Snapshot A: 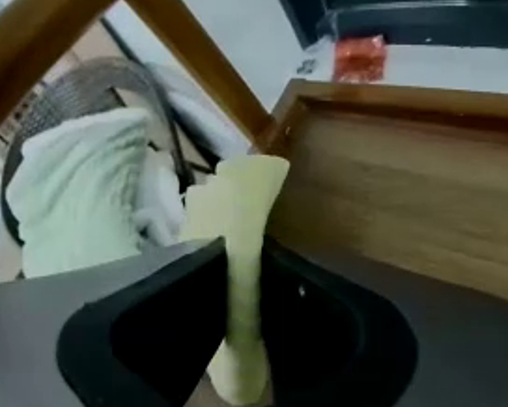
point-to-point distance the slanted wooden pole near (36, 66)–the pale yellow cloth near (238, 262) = 4 inches
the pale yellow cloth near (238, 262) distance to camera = 4 inches
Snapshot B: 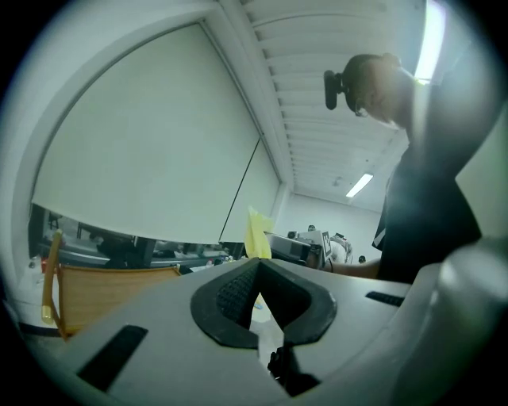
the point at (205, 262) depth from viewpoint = 58 inches
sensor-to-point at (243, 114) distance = 53 inches
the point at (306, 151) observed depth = 91 inches
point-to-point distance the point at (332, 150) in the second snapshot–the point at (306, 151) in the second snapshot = 20 inches
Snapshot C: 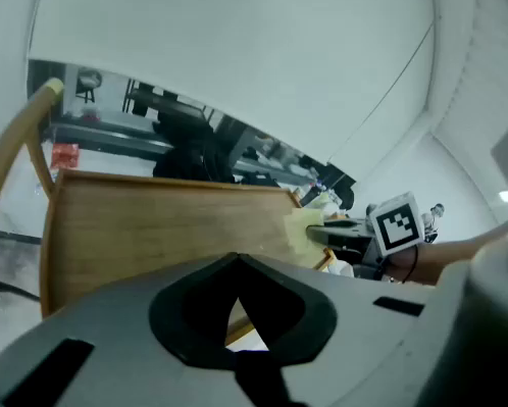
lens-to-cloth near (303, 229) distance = 12 inches
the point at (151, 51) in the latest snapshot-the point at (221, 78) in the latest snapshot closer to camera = the point at (151, 51) in the latest snapshot
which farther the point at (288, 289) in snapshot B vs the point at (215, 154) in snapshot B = the point at (215, 154) in snapshot B
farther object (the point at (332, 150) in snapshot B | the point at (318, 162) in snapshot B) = the point at (318, 162) in snapshot B
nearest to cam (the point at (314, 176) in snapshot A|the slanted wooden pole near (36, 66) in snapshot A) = the slanted wooden pole near (36, 66) in snapshot A
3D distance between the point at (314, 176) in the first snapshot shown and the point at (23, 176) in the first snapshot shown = 27 inches
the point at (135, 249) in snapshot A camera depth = 16 inches
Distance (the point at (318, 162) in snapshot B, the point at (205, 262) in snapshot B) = 114 inches
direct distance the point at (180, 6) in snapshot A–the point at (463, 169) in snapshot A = 6 inches
